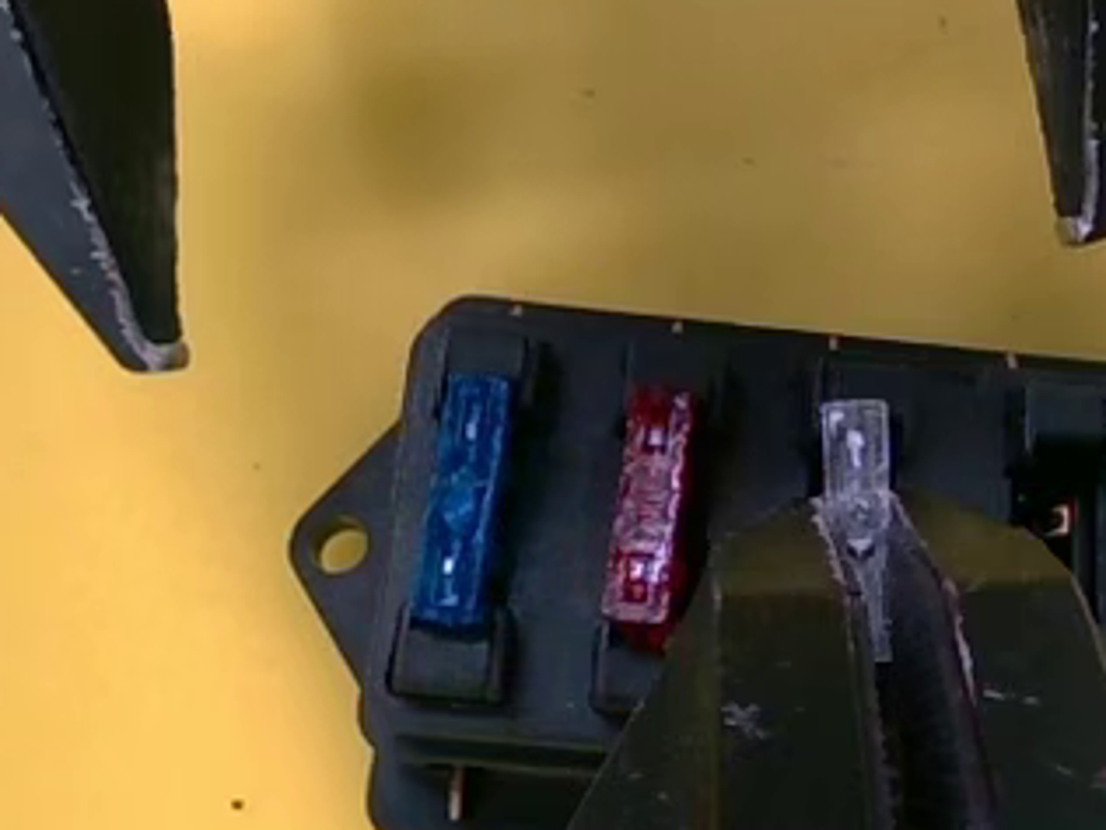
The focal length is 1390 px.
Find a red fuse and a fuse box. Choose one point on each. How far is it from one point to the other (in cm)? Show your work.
Red fuse: pixel (652, 516), depth ≈ 11.8 cm
Fuse box: pixel (960, 429), depth ≈ 12.6 cm
Gap in the image plane ≈ 2.9 cm
Depth gap = 12.6 - 11.8 = 0.8 cm
Straight-line distance = √(gap in the image plane² + depth gap²) = √(2.9² + 0.8²) = 3.0 cm
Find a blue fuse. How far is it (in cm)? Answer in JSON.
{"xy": [470, 523], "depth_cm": 11.6}
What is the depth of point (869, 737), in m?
0.068
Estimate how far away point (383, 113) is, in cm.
15.2
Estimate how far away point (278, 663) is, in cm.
13.2
